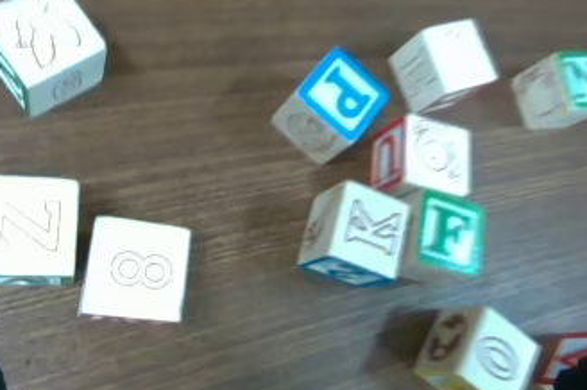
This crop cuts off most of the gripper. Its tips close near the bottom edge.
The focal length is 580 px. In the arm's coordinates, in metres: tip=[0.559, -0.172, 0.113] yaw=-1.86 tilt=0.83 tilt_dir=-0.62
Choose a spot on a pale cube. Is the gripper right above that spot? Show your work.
Pale cube: at (45, 47)
Where the gripper would land: (169, 378)
Gap right in the image: about -0.053 m
Gap up in the image: about 0.102 m
Image right, in the arm's axes = (cos(yaw), sin(yaw)) = (cos(-1.86), sin(-1.86)) = (-0.285, -0.958)
Image up, in the arm's axes = (-sin(yaw), cos(yaw)) = (0.958, -0.285)
Move = gap right * image right + gap up * image up = -0.053 * (-0.285, -0.958) + 0.102 * (0.958, -0.285) = (0.113, 0.022) m
New position = tip + move = (0.559, -0.172) + (0.113, 0.022) = (0.672, -0.150) m
Distance to move = sqrt(0.113^2 + 0.022^2) = 0.115 m
Lined up (within 0.02 m)? 0.115 >= 0.02, so no
